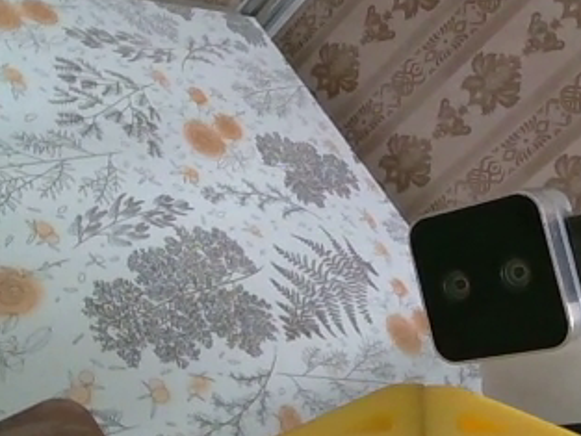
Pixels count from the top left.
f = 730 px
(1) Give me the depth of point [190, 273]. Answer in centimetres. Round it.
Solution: 52 cm
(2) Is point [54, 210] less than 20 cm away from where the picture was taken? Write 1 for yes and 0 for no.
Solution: 0
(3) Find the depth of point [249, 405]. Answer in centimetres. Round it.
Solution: 48 cm
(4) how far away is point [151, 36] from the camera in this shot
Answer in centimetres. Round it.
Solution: 67 cm
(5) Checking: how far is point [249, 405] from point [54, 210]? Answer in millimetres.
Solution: 171 mm
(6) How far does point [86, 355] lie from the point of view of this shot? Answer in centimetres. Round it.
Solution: 42 cm
